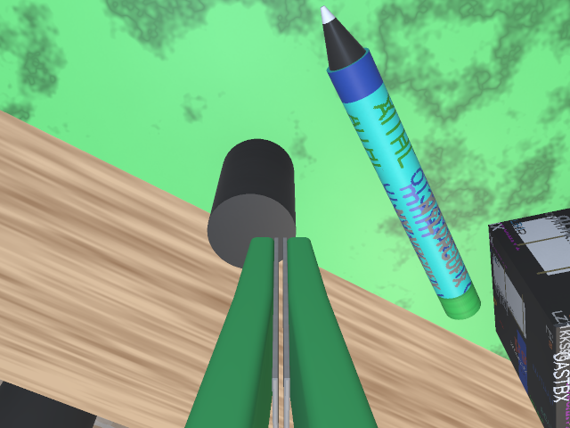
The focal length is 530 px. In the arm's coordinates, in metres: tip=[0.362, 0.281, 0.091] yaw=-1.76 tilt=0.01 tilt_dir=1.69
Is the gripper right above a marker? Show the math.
Marker: pixel (397, 167)
Going straight down, the gripper lands at: (283, 101)
Offset right in the picture ≈ 0.044 m
Offset up in the picture ≈ -0.020 m
Picture right, in the arm's axes = (cos(yaw), sin(yaw)) = (cos(-1.76), sin(-1.76)) = (-0.188, -0.982)
Picture up, in the arm's axes = (-sin(yaw), cos(yaw)) = (0.982, -0.188)
Move = offset right × picture right + offset up × picture up = 0.044 × (-0.188, -0.982) + (-0.020) × (0.982, -0.188) = (-0.028, -0.039) m
New position = tip + move = (0.362, 0.281) + (-0.028, -0.039) = (0.334, 0.242) m
Distance to move = √((-0.028)² + (-0.039)²) = 0.048 m
Lined up (within 0.02 m)? 0.048 ≥ 0.02, so no
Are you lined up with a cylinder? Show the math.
Cylinder: pixel (252, 200)
Going straight down, the gripper lands at: (283, 101)
Offset right in the picture ≈ -0.010 m
Offset up in the picture ≈ -0.018 m
Picture right, in the arm's axes = (cos(yaw), sin(yaw)) = (cos(-1.76), sin(-1.76)) = (-0.188, -0.982)
Picture up, in the arm's axes = (-sin(yaw), cos(yaw)) = (0.982, -0.188)
Move = offset right × picture right + offset up × picture up = -0.010 × (-0.188, -0.982) + (-0.018) × (0.982, -0.188) = (-0.016, 0.013) m
New position = tip + move = (0.362, 0.281) + (-0.016, 0.013) = (0.346, 0.294) m
Distance to move = √((-0.016)² + 0.013²) = 0.021 m
Lined up (within 0.02 m)? 0.021 ≥ 0.02, so no
